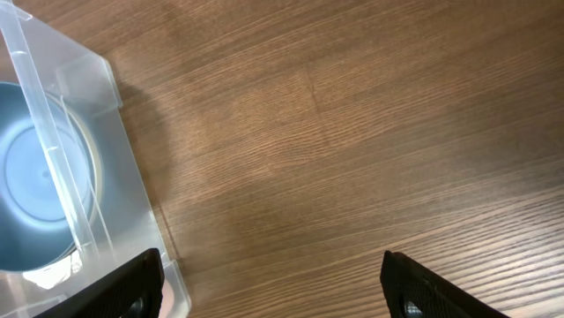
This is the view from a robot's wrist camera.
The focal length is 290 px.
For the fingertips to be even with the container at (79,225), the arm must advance 0.112 meters.
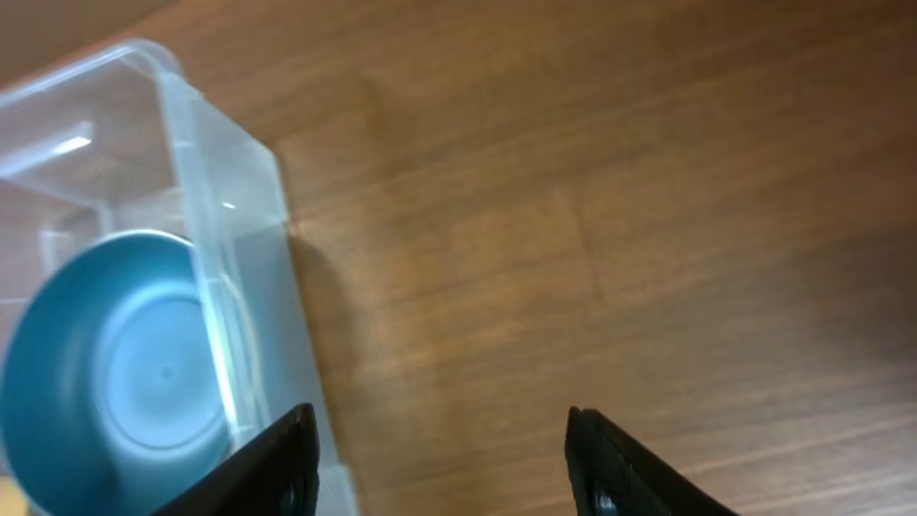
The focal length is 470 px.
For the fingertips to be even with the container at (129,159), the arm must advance 0.281 meters.
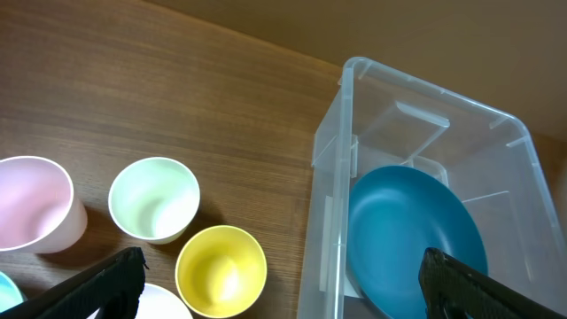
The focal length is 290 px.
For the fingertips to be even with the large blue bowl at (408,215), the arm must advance 0.262 meters.
